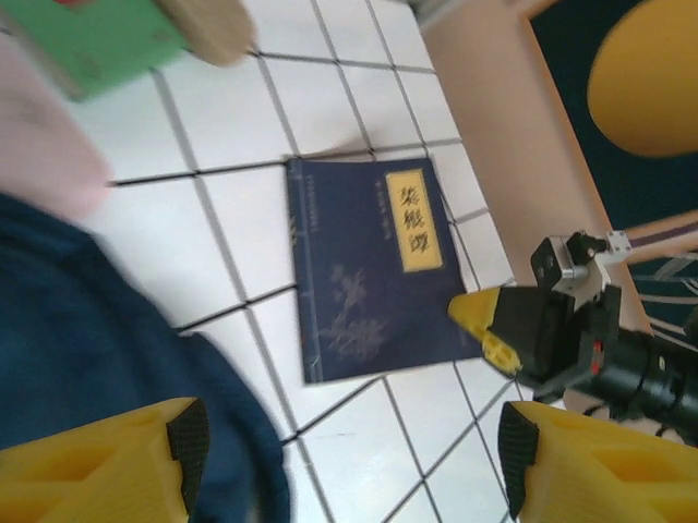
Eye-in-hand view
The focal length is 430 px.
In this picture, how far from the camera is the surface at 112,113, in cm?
27.8 cm.

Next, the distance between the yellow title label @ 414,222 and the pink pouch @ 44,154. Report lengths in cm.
25.4 cm.

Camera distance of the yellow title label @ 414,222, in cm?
35.8 cm.

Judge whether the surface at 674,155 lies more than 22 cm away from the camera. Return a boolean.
True

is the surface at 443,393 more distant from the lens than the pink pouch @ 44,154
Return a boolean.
True

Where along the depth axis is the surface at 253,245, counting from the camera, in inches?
12.8 in.

